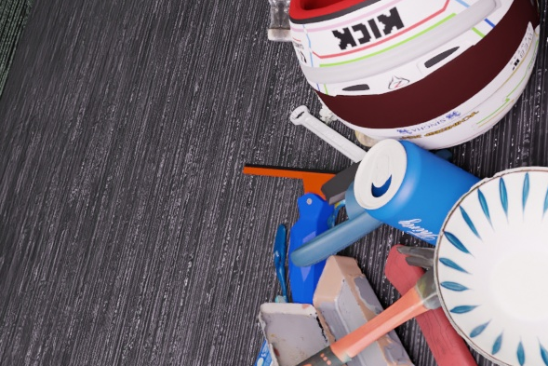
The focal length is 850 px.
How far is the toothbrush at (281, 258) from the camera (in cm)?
111.1
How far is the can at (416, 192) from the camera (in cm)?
82.4
